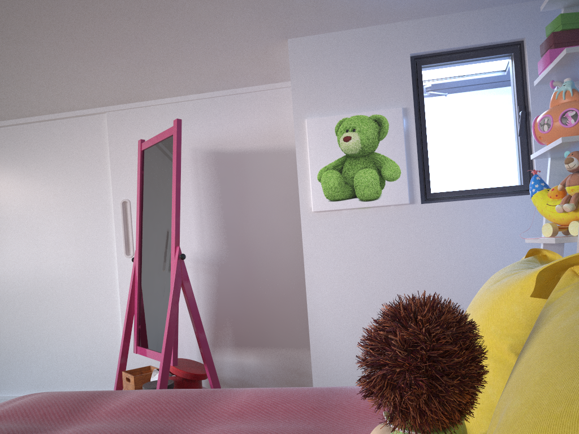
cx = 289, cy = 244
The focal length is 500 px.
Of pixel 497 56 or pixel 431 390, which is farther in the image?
pixel 497 56

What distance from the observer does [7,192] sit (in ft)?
10.3

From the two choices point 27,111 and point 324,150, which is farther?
point 27,111

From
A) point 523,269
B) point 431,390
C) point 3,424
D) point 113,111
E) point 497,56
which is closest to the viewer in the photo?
point 431,390

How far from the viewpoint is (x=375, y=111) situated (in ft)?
7.57

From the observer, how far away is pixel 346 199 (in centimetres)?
234

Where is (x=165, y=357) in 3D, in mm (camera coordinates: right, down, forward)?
(-545, 499, 2210)

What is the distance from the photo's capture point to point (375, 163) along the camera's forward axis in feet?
7.58

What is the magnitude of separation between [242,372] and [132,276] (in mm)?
815

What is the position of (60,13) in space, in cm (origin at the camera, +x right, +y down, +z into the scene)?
(-100, -101, 218)

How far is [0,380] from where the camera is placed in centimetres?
317

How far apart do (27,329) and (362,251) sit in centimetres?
218

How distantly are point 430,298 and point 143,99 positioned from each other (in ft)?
8.70

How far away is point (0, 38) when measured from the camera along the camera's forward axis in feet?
7.66

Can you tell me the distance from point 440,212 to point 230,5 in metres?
1.30

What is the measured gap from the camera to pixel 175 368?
242 cm

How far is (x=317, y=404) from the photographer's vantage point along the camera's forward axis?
1209 millimetres

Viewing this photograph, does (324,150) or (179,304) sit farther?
(179,304)

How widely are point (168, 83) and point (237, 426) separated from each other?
2.17 meters

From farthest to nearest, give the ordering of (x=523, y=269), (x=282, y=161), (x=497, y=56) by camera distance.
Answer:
(x=282, y=161) > (x=497, y=56) > (x=523, y=269)

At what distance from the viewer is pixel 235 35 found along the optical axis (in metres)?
2.36

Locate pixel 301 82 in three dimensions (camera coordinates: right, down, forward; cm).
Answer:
(6, -77, 239)

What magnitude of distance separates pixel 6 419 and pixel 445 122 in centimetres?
205
